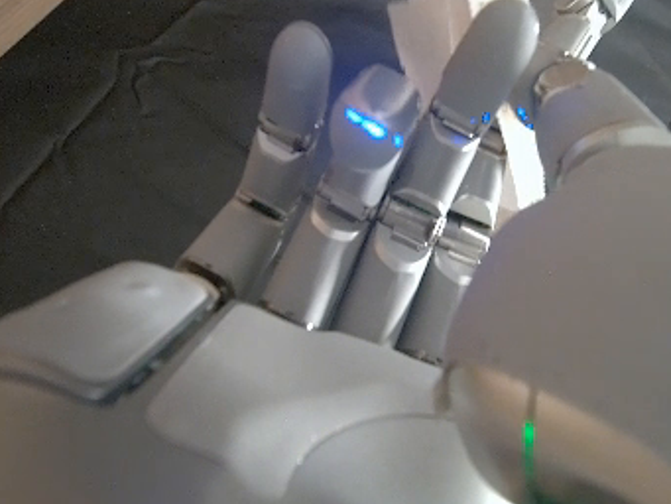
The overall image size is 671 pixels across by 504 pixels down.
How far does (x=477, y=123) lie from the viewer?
0.095m

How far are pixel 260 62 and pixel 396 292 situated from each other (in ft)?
1.744

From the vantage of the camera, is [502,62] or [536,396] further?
[502,62]

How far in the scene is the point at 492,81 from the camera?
0.088 meters

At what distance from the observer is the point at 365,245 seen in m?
0.108

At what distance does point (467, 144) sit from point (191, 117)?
498 mm

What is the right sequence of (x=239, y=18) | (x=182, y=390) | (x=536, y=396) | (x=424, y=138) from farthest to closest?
(x=239, y=18), (x=424, y=138), (x=182, y=390), (x=536, y=396)

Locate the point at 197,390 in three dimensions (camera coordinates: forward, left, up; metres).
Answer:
(0.068, 0.019, -0.018)

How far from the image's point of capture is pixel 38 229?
0.484m

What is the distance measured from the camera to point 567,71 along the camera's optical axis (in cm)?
8.7

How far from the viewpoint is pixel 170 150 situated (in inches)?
20.78

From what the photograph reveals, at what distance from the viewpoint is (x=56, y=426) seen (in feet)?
0.189

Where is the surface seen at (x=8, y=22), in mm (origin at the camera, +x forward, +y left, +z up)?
(444, 300, 200)

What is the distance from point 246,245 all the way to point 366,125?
0.041m

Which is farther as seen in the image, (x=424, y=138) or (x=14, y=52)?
(x=14, y=52)

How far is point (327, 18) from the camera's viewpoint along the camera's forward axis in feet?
1.967

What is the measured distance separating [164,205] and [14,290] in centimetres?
15.2

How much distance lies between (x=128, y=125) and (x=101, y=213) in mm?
97

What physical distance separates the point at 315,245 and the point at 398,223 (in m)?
0.021

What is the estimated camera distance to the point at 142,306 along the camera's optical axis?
0.075 m

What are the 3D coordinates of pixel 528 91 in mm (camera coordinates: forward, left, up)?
(96, -45, 35)

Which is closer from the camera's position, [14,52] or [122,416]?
[122,416]

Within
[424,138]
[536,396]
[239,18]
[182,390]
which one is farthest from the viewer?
[239,18]
